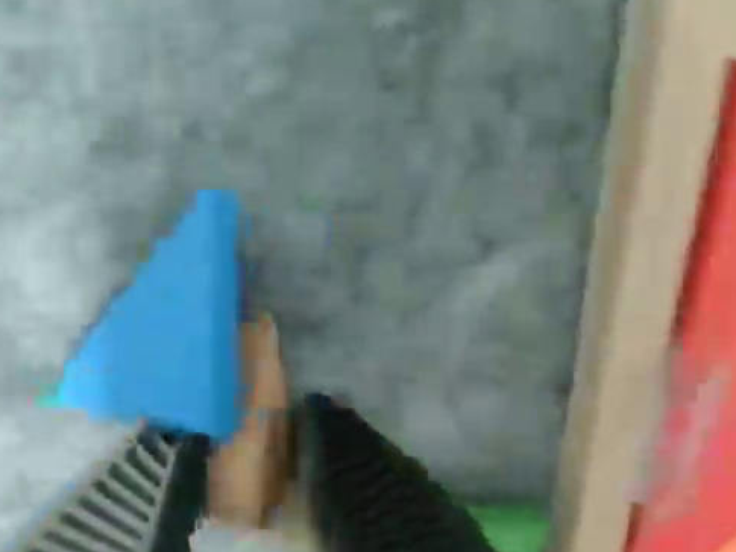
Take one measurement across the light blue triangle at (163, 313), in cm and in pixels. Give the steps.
True span ≈ 3.2 cm
Endpoints: (145, 418), (180, 220)
Span in pixels = √((180 - 145)² + (418 - 220)²) = 201 px
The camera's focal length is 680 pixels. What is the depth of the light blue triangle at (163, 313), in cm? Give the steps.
Depth = focal length · true span / span in pixels = 680 · 3.2 / 201 = 10.8 cm
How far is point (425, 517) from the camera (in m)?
0.095
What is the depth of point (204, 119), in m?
0.097
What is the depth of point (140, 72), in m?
0.094
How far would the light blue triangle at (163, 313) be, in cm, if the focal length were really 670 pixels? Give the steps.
Depth = focal length · true span / span in pixels = 670 · 3.2 / 201 = 10.7 cm
